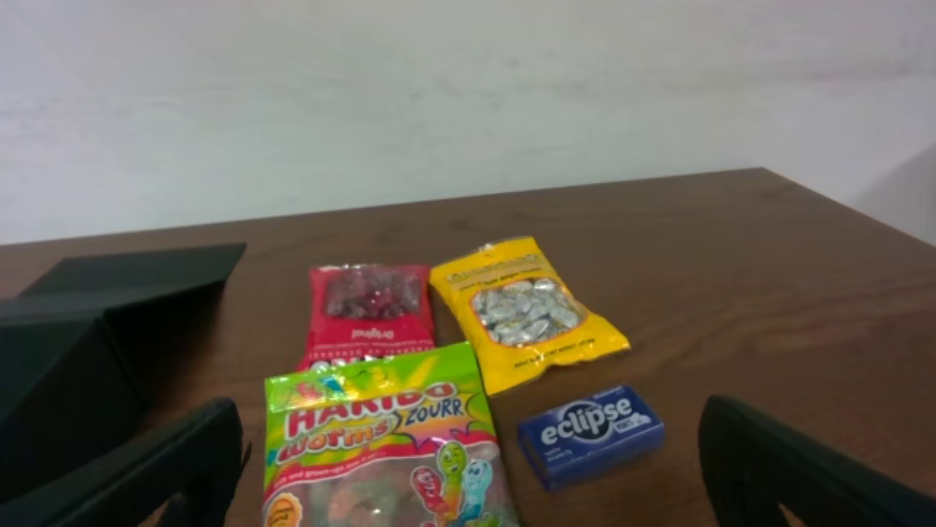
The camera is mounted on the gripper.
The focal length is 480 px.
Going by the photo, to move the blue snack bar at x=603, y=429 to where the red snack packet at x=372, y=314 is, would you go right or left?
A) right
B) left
B)
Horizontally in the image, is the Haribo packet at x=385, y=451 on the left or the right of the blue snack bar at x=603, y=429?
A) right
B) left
B)
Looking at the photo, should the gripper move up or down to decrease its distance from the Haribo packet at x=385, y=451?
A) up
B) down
B)
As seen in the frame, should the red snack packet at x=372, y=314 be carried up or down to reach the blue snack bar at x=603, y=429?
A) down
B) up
A)
